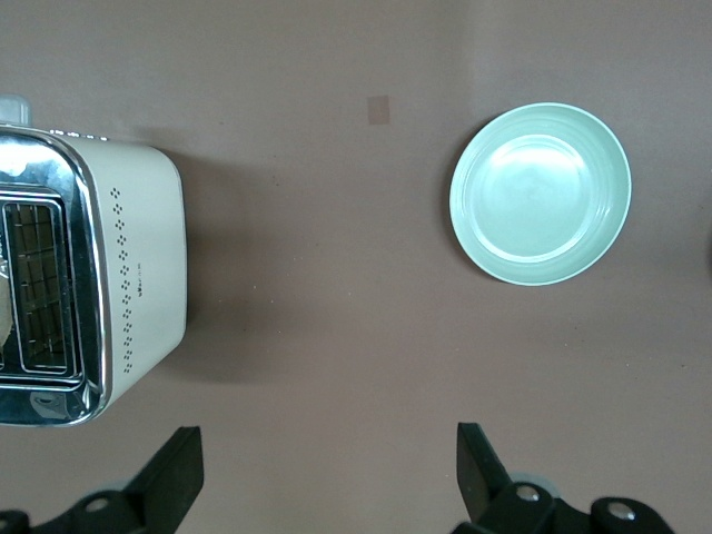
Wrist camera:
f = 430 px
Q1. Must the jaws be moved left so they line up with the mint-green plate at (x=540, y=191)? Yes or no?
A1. no

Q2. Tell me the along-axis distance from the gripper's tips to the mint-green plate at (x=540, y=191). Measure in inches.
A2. 13.2 in or so.

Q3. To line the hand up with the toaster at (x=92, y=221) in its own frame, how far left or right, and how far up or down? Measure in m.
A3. Move 0.196 m left and 0.086 m up.

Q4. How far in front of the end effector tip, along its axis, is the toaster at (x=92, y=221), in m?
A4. 0.174 m more.

